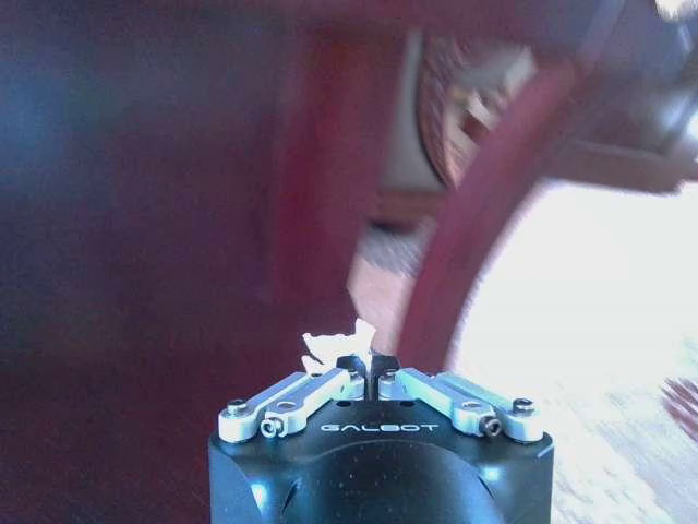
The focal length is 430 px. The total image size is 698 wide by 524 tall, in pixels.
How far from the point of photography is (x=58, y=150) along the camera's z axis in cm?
53.7

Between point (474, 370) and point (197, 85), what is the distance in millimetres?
723

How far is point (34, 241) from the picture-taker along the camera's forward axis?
1.893 feet

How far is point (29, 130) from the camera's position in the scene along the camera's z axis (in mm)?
520

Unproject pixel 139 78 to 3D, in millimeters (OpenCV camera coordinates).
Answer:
(-255, -232, 526)

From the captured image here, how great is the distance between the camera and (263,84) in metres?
0.58

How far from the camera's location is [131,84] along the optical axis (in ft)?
1.73

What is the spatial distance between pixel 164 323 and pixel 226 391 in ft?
0.52

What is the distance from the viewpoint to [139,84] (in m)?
0.53

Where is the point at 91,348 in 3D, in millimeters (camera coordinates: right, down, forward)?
(-398, 132, 666)

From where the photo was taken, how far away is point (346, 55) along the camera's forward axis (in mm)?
606

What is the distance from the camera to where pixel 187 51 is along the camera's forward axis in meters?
0.53

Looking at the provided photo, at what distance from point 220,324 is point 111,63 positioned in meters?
0.43

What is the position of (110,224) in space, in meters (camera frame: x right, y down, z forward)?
(-0.335, -0.058, 0.608)

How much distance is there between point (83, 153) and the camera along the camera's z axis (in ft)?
1.80
